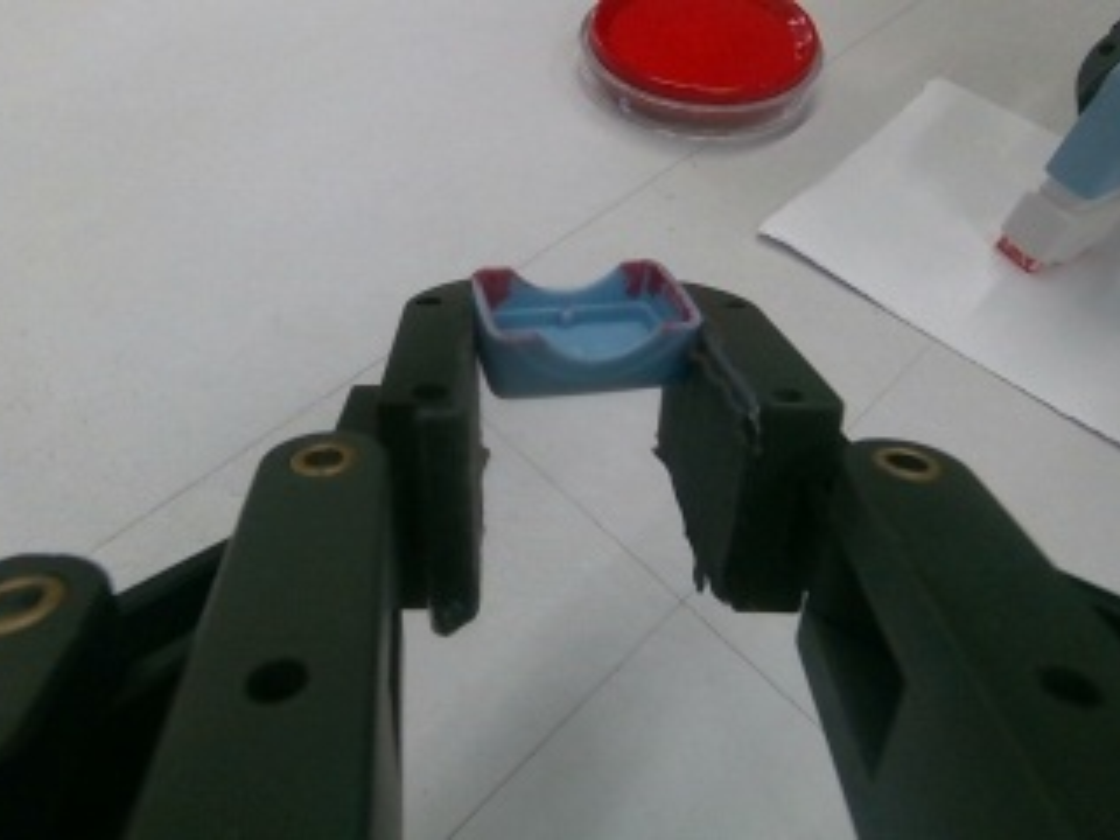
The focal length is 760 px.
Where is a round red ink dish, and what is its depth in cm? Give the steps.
Pixel: (701, 54)
Opposite edges: (596, 63), (820, 63)
Span in the image = 820 - 596 = 224 px
Real span ≈ 7.3 cm
Distance = focal length * real span / span in the image = 760 * 7.3 / 224 = 24.8 cm
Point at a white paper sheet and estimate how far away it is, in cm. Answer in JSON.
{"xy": [1041, 341], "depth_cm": 19.6}
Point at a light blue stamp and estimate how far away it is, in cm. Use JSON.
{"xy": [1104, 141], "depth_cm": 17.7}
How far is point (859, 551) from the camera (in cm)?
7.1
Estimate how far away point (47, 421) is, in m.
0.177
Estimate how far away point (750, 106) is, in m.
0.235
